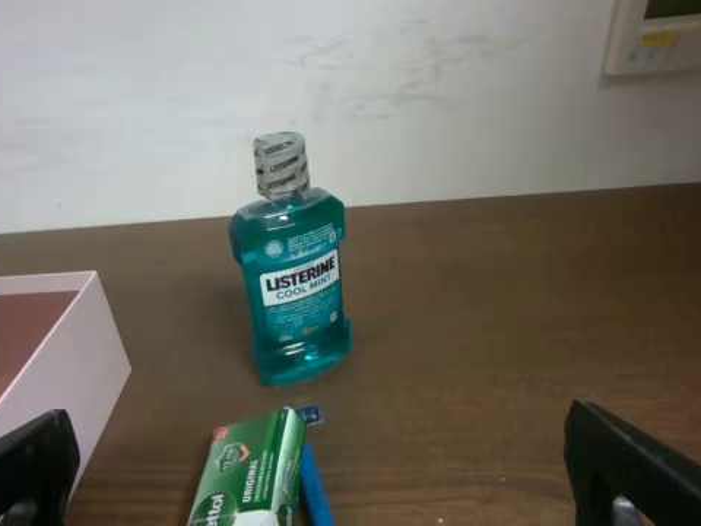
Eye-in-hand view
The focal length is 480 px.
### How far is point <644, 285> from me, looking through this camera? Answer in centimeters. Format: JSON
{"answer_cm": 44.6}

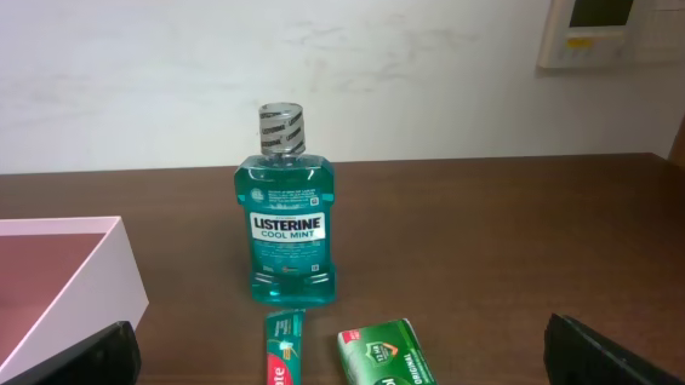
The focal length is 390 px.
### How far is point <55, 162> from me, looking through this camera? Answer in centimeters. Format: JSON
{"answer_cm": 60.4}

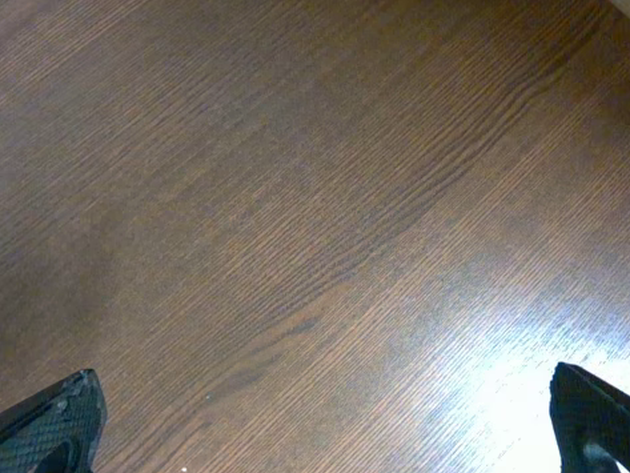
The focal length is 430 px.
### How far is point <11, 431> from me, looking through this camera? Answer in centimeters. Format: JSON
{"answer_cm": 6.8}

